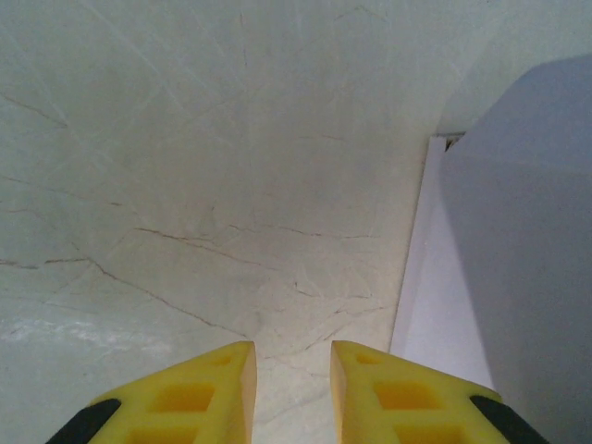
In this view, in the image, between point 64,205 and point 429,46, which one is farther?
point 429,46

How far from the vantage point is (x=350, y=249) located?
5.53 inches

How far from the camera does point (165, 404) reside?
69mm

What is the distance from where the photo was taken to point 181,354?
122 millimetres

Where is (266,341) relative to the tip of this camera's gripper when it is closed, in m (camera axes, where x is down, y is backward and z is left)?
(0.009, -0.043, 0.010)

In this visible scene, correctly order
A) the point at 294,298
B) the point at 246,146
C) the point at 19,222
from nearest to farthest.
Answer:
the point at 19,222 → the point at 246,146 → the point at 294,298

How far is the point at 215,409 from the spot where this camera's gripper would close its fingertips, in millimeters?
35

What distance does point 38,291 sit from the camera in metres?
0.098

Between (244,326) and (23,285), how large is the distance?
0.222 feet

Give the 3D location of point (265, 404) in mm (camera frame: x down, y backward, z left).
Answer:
(72, -144, 10)

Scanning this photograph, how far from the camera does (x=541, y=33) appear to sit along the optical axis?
0.153 meters

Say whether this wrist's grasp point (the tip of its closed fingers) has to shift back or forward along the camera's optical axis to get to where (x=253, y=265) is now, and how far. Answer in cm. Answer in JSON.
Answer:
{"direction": "forward", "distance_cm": 3.2}

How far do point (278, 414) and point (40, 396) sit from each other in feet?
0.281

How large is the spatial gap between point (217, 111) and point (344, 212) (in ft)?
0.190

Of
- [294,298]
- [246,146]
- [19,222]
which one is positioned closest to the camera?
[19,222]

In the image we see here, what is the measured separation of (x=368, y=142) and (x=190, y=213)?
2.65 inches

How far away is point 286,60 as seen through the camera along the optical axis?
0.361 ft

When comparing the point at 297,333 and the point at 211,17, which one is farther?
the point at 297,333

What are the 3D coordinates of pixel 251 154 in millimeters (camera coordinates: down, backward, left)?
(-21, -113, 12)

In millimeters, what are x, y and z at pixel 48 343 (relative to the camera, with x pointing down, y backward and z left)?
(34, -103, 69)

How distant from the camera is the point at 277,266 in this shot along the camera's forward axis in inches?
5.07

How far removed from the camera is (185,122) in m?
0.103

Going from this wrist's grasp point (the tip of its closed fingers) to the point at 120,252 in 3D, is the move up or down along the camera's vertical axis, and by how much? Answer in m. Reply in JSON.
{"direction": "up", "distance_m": 0.027}

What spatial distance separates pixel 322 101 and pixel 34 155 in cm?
8.3

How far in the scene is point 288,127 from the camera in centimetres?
11.6

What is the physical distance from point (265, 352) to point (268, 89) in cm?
9.3
